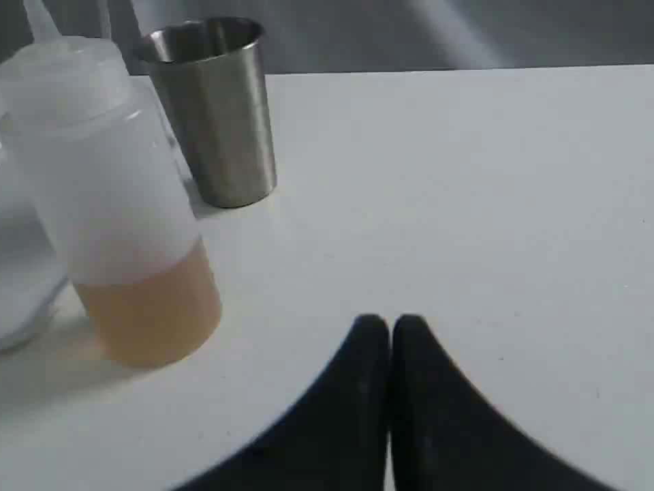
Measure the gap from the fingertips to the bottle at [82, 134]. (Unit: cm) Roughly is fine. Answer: 22 centimeters
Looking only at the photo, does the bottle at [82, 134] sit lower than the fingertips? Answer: no
